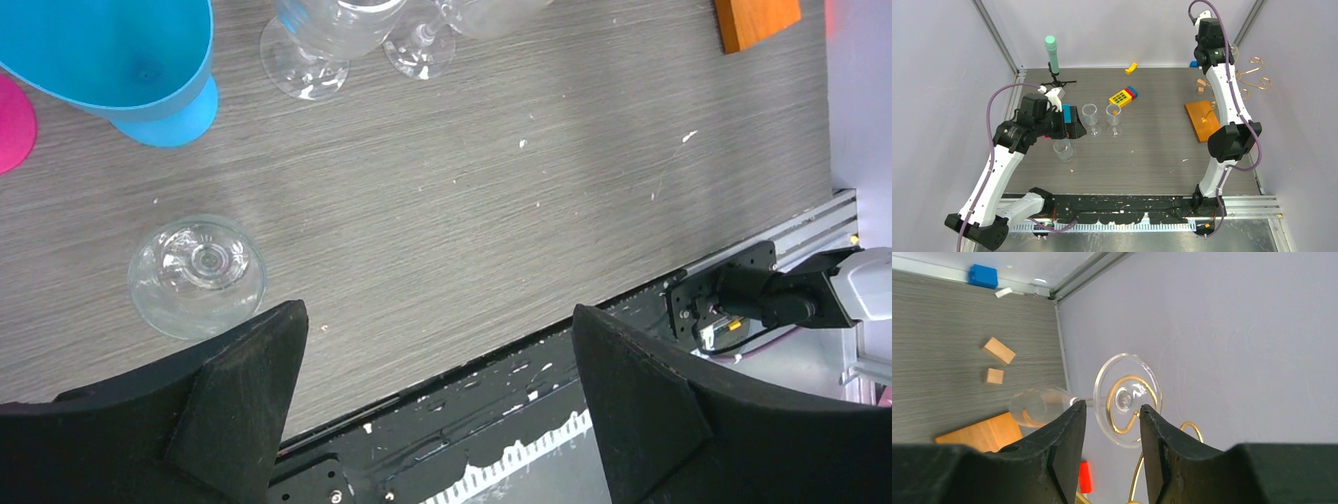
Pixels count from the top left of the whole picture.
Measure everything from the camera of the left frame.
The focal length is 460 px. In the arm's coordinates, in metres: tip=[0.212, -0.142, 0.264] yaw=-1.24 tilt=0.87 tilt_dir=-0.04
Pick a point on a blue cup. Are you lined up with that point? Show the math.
Blue cup: pixel (125, 53)
Spot straight below the gripper: (320, 254)
Error right in the picture ≈ -0.117 m
Error up in the picture ≈ 0.125 m
Picture right, in the arm's axes = (cos(yaw), sin(yaw)) = (cos(-1.24), sin(-1.24)) = (0.325, -0.946)
Picture up, in the arm's axes = (-sin(yaw), cos(yaw)) = (0.946, 0.325)
Move = error right · picture right + error up · picture up = -0.117 · (0.325, -0.946) + 0.125 · (0.946, 0.325) = (0.080, 0.151) m
New position = tip + move = (0.212, -0.142) + (0.080, 0.151) = (0.292, 0.009) m
Distance to move = √(0.080² + 0.151²) = 0.171 m
Lined up (within 0.02 m)? 0.171 ≥ 0.02, so no
